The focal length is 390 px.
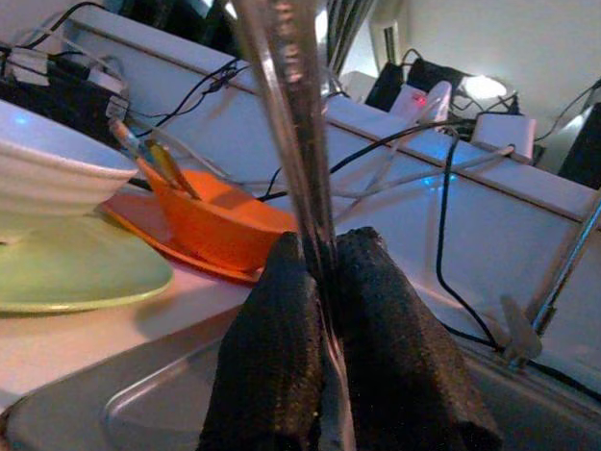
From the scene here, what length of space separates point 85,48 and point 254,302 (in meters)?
0.824

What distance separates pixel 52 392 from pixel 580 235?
0.498 metres

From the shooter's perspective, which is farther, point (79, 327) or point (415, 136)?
point (415, 136)

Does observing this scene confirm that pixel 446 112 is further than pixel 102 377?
Yes

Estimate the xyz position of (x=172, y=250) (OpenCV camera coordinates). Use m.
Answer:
(-0.103, 0.020, 0.312)

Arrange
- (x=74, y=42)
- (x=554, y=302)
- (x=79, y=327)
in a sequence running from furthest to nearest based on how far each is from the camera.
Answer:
1. (x=74, y=42)
2. (x=554, y=302)
3. (x=79, y=327)

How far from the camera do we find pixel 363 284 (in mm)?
73

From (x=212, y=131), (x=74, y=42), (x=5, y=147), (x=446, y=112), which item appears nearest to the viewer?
(x=5, y=147)

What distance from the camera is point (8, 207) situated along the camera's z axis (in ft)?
0.571

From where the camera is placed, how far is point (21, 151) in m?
0.156

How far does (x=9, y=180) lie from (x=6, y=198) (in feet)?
0.039

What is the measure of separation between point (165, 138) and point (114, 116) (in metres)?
0.083

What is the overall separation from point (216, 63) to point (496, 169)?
0.431 metres

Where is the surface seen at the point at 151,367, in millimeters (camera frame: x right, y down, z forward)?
(-67, 63, 172)

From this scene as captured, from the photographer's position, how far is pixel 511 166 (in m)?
0.470

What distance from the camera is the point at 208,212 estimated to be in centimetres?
29.4

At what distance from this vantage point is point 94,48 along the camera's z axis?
2.303ft

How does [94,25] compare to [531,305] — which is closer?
[531,305]

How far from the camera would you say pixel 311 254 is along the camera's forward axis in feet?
0.270

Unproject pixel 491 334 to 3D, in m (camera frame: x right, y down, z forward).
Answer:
(0.240, 0.136, 0.486)

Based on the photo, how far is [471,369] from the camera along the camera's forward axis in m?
0.423

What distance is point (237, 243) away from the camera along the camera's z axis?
316 millimetres

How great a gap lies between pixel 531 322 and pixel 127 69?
0.732m
